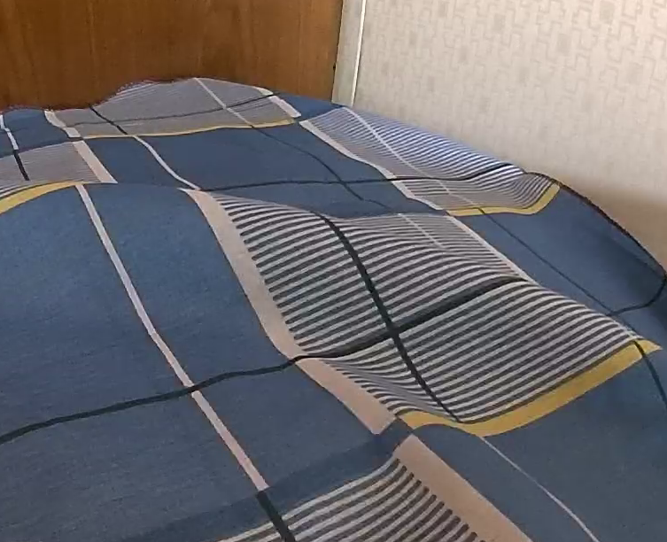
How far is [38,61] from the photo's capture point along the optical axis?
14.36 inches

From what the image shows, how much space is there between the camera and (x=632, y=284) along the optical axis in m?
0.301

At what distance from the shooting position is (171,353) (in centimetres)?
16.3

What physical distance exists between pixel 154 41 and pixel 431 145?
239 mm

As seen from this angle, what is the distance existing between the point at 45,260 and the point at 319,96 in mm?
441

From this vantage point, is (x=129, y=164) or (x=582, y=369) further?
(x=129, y=164)

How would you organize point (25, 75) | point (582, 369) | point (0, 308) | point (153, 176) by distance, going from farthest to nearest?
point (25, 75)
point (153, 176)
point (582, 369)
point (0, 308)

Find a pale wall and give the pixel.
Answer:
[587, 58]

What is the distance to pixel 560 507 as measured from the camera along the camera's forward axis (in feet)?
0.408

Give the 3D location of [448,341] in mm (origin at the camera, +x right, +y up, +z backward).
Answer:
(41, -23, -187)

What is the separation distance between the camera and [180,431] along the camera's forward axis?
136 millimetres

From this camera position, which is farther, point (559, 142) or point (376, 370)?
point (559, 142)

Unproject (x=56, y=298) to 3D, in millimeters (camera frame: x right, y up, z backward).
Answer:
(-94, -7, -170)

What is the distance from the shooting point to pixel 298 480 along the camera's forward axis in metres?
0.130

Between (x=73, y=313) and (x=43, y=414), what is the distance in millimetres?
46

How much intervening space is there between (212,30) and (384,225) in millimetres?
289

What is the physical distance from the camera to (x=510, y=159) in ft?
1.426

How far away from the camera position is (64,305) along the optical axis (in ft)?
0.554
